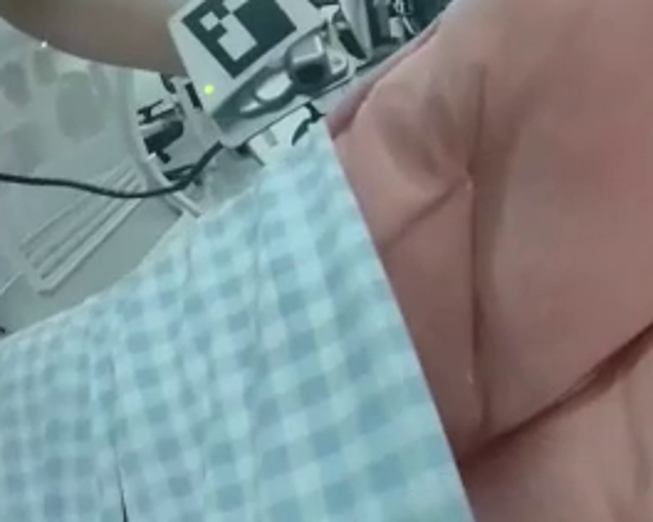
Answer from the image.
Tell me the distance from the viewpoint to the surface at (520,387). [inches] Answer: Around 6.5 inches
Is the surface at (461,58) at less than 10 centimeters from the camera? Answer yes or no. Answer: No
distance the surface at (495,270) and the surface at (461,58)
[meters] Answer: Around 0.097 meters
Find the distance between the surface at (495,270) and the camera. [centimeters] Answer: Around 15.6 centimeters
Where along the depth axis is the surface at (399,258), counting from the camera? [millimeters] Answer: Around 172 millimeters
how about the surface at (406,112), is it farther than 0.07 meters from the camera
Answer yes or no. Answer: Yes
